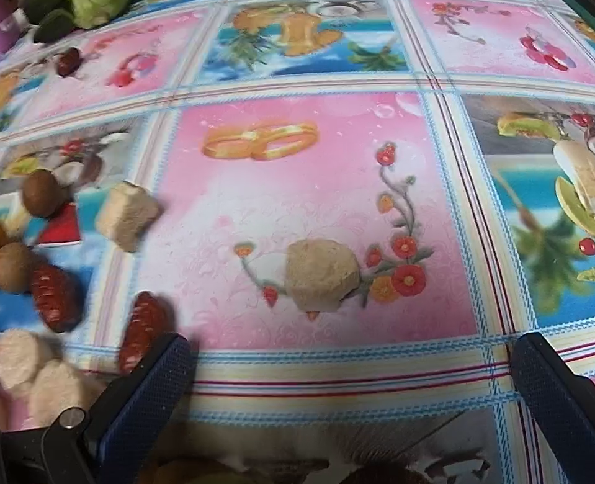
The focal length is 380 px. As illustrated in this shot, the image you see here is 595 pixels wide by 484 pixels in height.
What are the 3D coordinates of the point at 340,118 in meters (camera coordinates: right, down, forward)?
(0.019, -0.058, 0.172)

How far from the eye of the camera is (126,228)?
5.35 inches

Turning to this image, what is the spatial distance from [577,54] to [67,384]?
341 millimetres

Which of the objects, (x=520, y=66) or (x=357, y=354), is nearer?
(x=357, y=354)

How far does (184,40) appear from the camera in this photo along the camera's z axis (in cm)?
24.1

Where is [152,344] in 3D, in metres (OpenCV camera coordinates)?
(-0.043, 0.029, 0.103)

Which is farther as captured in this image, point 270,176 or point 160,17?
point 160,17

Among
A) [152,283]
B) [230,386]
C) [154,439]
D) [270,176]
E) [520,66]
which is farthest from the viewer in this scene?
[520,66]

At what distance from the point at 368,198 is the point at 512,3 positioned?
26.7 cm

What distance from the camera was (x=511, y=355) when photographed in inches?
4.02

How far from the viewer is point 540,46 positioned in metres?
0.203

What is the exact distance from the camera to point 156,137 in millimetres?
181

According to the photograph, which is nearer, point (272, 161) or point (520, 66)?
point (272, 161)

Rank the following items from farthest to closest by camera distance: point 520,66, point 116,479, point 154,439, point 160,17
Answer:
point 160,17
point 520,66
point 154,439
point 116,479

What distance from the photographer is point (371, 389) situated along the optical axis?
107mm

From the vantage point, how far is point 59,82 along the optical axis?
9.60 inches

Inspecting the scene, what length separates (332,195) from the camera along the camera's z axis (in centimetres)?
14.8

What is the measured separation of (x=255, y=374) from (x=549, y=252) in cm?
11.5

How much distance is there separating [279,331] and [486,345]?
67mm

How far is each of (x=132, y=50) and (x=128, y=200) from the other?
184mm

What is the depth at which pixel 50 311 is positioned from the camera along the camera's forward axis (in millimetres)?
121

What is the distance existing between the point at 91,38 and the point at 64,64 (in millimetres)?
65

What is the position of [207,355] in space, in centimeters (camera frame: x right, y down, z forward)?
(-3.0, 3.7, 11.9)
